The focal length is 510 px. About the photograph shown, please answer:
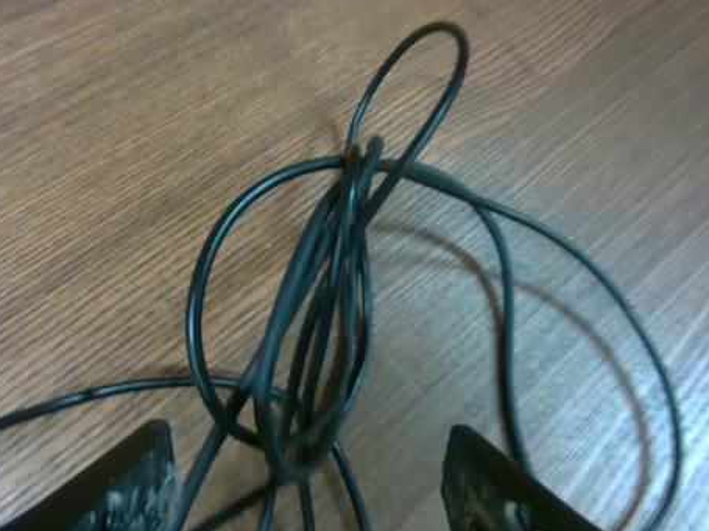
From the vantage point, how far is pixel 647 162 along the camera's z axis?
0.823 ft

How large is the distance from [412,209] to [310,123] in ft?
0.178

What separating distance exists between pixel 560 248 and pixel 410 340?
0.267 ft

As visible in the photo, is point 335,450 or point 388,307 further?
point 388,307

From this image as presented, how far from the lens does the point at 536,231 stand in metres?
0.219

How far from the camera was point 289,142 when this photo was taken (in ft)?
0.660

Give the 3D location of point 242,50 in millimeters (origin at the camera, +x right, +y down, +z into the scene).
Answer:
(-47, -90, 209)

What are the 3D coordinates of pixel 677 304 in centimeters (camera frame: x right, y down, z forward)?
(13.9, 1.7, 22.8)

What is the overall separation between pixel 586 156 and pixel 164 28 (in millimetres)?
195

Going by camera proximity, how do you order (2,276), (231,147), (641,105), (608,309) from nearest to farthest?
(2,276) < (231,147) < (608,309) < (641,105)

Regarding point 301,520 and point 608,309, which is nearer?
point 301,520

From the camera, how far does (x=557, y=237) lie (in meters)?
0.219

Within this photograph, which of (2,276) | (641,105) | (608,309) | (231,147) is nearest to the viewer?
(2,276)

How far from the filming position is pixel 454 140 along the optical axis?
0.224 meters

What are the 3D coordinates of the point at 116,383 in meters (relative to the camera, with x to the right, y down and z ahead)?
(-0.076, 0.038, 0.156)

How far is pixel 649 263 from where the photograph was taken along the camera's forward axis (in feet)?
0.758

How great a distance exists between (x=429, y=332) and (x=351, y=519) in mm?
70

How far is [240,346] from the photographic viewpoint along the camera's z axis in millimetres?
171

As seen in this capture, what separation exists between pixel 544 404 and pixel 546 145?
0.116 metres

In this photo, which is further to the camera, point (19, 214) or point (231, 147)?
point (231, 147)

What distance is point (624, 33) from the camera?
0.277 metres

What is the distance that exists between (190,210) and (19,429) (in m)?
0.089

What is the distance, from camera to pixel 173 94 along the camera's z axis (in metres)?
0.194
